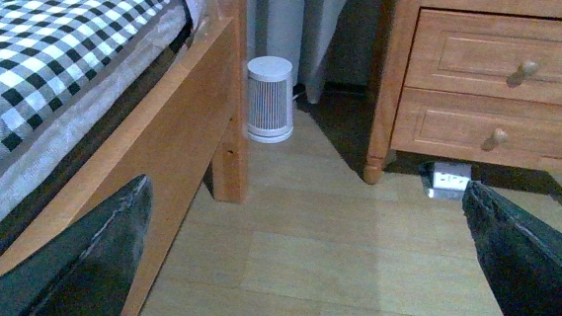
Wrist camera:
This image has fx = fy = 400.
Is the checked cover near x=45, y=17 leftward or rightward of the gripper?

left

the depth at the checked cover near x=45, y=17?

0.292 metres

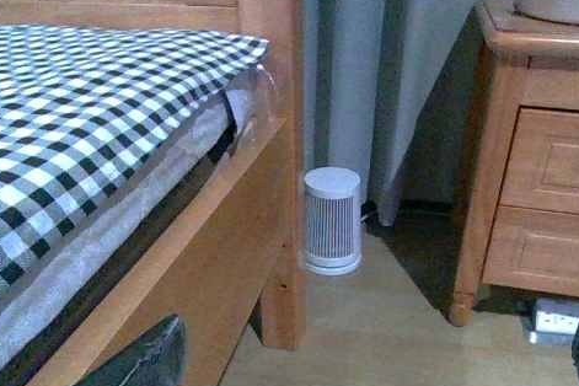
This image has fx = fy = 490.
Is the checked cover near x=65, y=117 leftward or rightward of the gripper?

left

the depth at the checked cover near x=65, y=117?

0.293 metres

